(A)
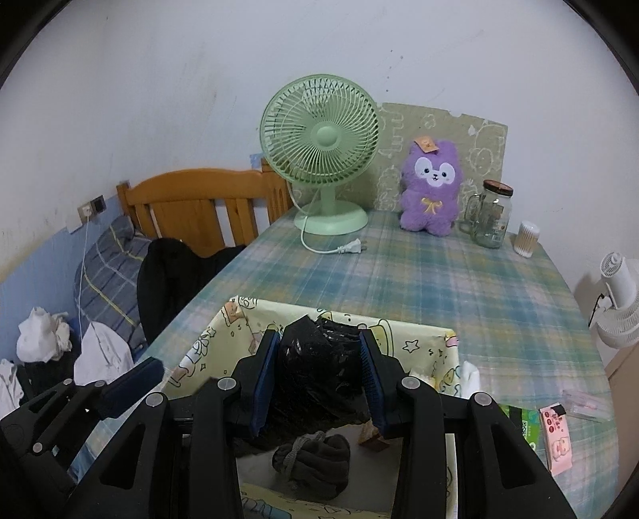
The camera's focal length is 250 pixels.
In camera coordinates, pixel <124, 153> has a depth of 30.4 inches.
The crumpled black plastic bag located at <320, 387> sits 3.8 inches from the camera.
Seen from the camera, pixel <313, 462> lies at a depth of 5.5 inches.
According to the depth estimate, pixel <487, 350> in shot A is 9.8 inches from the camera.
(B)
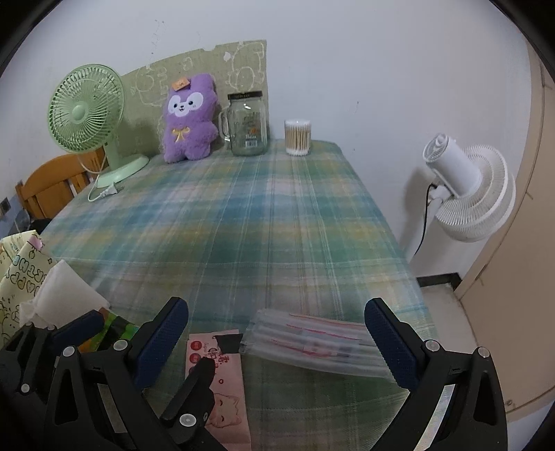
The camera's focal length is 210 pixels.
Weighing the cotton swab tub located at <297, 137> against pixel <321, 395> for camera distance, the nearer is pixel <321, 395>.
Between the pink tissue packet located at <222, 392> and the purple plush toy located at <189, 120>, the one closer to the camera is the pink tissue packet.
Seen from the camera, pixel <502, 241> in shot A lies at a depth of 16.9 inches.
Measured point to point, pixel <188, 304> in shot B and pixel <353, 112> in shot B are 21.6 inches apart.
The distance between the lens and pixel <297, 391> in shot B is 4.5 inches.
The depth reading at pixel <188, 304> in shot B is 6.6 inches.
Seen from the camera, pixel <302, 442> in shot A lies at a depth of 6.3 inches.
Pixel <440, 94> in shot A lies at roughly 15.5 inches from the camera.
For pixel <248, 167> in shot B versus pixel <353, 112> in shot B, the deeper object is pixel <353, 112> in shot B.
